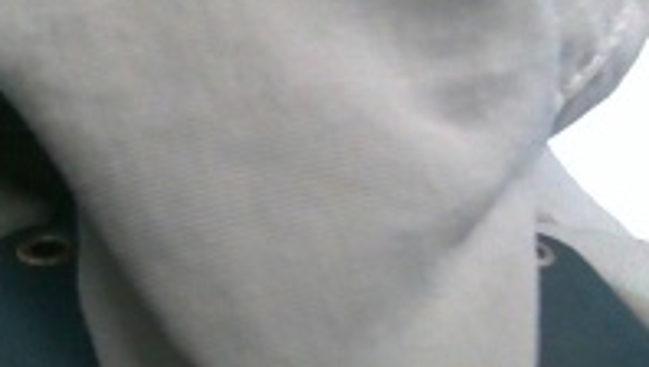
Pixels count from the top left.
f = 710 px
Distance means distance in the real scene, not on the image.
Q: Tell me the distance between the point at 221,339 and the point at 634,283.
A: 6.7 cm.
Q: Tell me the distance between the point at 4,175 and the point at 647,191.
A: 42.7 cm.
Q: Tell me the distance between the point at 27,217 and the point at 254,11.
A: 5.0 cm.
Q: From this vantage point, how far off is the point at 254,11?
A: 6.0 cm.
